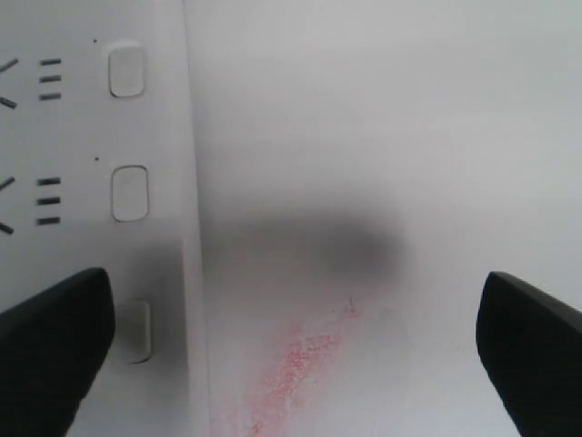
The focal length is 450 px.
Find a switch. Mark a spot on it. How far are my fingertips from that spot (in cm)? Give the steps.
Where the fingertips would meet: pixel (295, 324), depth ≈ 12.0 cm
Switch: pixel (137, 332), depth ≈ 13.2 cm
Forward = object depth - fingertip depth = 13.2 - 12.0 = 1.2 cm
Right of the fingertips ≈ -4.6 cm
Down from the fingertips ≈ 0.5 cm
Distance = √(forward² + right² + down²) = √(1.2² + (-4.6)² + 0.5²) = 4.8 cm
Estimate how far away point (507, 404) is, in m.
0.11
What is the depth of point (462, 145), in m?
0.17
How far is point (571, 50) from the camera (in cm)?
17.4
